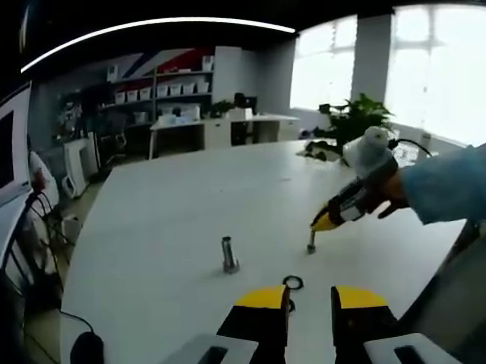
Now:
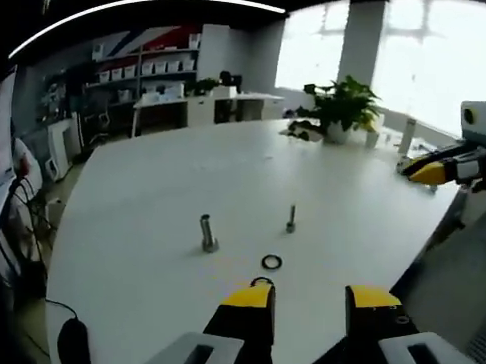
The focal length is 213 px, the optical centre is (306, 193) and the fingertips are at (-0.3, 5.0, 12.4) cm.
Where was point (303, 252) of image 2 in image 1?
[324, 273]
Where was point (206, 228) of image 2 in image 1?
[227, 250]
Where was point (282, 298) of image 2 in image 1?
[303, 318]
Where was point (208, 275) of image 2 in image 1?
[228, 295]
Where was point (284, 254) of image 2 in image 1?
[305, 275]
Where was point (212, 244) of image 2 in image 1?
[233, 265]
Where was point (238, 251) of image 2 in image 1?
[259, 272]
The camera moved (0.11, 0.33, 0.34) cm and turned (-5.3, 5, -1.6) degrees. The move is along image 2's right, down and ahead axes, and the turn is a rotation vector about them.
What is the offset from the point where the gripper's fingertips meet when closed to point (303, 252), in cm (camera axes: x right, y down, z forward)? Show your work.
Same point in image 1: (324, 273)
Lens distortion: small
With the camera's turn undone = (324, 273) rotated by (5.3, -5, 1.6) degrees = (303, 251)
Disparity in y = 251 - 252 = -1 px, too small to triangulate
Estimated depth ≈ 37.1 cm
Right of the camera ≈ -0.6 cm
Down from the camera ≈ 10.6 cm
From the fingertips = (right, down, depth) - fingertips = (-0.6, 10.6, 37.1) - (-0.3, 5.0, 12.4) = (-0.3, 5.6, 24.7) cm
Between the fingers? no
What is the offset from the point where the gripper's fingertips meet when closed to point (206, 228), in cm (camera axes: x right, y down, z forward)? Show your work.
Same point in image 1: (227, 250)
Lens distortion: small
With the camera's turn undone = (227, 250) rotated by (5.3, -5, 1.6) degrees = (206, 229)
Disparity in y = 229 - 228 = 1 px, too small to triangulate
Estimated depth ≈ 30.9 cm
Right of the camera ≈ -16.0 cm
Down from the camera ≈ 5.6 cm
From the fingertips = (right, down, depth) - fingertips = (-16.0, 5.6, 30.9) - (-0.3, 5.0, 12.4) = (-15.7, 0.6, 18.5) cm
Between the fingers? no
